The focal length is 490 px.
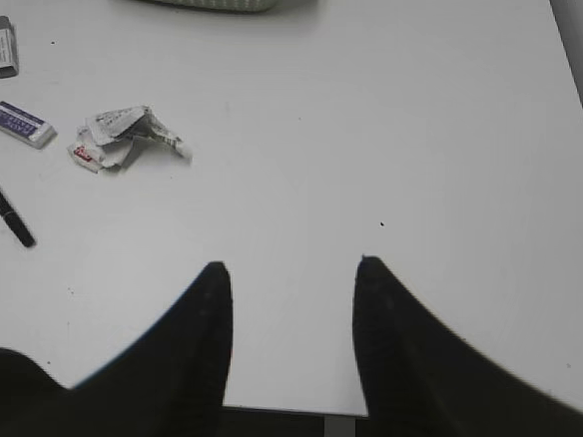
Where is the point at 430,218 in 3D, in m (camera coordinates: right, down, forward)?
(0.105, 0.000, 0.370)

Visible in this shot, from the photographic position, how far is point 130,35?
17.22 inches

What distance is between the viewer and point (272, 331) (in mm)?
324

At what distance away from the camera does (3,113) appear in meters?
0.377

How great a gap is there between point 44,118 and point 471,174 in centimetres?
34.2

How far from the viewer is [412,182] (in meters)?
0.384

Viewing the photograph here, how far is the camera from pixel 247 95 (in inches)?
16.28

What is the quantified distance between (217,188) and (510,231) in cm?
22.4

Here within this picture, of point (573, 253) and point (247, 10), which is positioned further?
point (247, 10)

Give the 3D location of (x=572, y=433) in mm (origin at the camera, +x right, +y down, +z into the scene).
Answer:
(32, 25, 57)

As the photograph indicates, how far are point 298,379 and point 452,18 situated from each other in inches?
14.70

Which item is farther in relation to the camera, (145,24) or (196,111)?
(145,24)

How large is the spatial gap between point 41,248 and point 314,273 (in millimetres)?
187

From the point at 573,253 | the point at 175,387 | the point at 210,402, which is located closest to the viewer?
the point at 175,387

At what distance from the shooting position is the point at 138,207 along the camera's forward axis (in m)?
0.359

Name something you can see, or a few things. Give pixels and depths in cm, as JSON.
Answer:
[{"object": "waste paper", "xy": [124, 139], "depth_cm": 36.6}]

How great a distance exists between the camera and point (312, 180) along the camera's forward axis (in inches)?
14.90

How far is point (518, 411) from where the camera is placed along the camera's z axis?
2.48 inches
